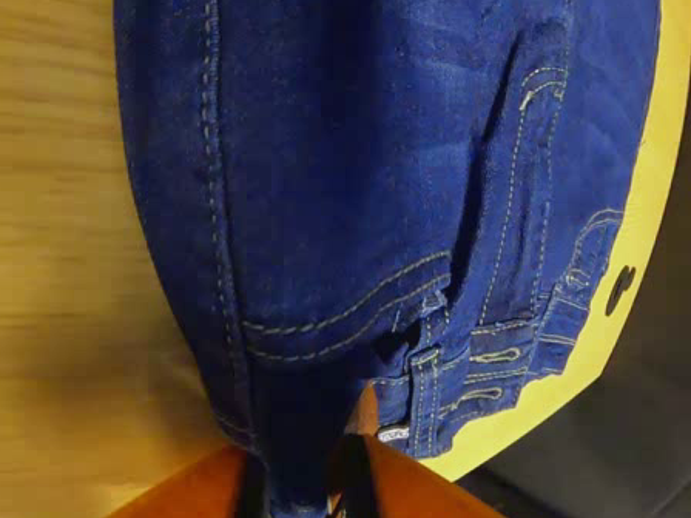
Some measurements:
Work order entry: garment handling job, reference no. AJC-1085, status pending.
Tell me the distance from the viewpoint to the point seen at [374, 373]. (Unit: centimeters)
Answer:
14.4
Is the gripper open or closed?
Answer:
It looks closed on the denim.
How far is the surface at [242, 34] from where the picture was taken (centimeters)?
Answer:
8.4
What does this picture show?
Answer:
It shows blue denim jeans on a wooden surface, with a gripper at the bottom of the view.
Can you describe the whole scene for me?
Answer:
A pair of dark blue denim jeans with pale stitching lies on a light wooden surface that looks yellow toward its edge. The waistband, with its belt loop and buttonholes, is toward the lower right, and orange and dark parts of the gripper show at the bottom. Beyond the edge of the surface it is dark.
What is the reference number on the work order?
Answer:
AJC-1085
